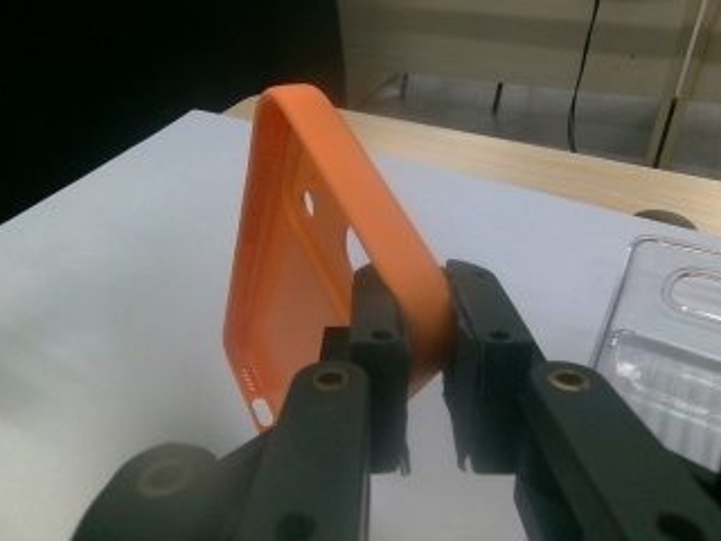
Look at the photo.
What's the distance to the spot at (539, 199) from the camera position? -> 39.4cm.
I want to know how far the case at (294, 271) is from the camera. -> Around 16.4cm.
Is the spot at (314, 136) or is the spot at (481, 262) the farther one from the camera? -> That's the spot at (481, 262).
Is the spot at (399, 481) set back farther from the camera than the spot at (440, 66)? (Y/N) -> N
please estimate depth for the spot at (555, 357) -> Around 28.6cm.
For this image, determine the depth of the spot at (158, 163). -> Around 54.2cm.
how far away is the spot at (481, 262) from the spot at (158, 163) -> Straight line: 37.8cm.
